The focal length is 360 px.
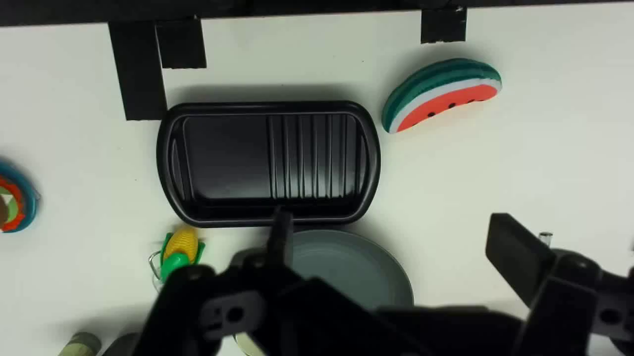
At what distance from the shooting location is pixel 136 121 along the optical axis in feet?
1.399

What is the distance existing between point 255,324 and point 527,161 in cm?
44.8

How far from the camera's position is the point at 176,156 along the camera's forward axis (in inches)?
16.74

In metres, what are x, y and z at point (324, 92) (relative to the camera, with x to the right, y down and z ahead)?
(0.007, -0.100, 0.420)

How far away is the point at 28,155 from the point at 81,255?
0.475 feet

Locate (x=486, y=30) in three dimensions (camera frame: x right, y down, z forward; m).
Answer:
(0.184, -0.164, 0.400)

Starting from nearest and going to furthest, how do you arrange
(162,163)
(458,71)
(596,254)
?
(458,71), (162,163), (596,254)

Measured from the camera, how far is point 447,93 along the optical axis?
1.258 feet

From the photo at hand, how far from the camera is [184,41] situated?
39.6cm

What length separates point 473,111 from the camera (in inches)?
17.01

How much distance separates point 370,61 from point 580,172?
12.08 inches

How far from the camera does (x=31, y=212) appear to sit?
451 mm

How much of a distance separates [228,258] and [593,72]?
50.3 centimetres

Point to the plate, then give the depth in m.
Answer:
[346, 267], 0.504 m

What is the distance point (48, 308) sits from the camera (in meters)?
0.517

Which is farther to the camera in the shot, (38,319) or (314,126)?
(38,319)

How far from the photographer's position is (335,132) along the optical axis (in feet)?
1.415

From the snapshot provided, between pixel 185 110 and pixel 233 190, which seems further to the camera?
pixel 233 190

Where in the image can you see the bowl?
(243, 344)
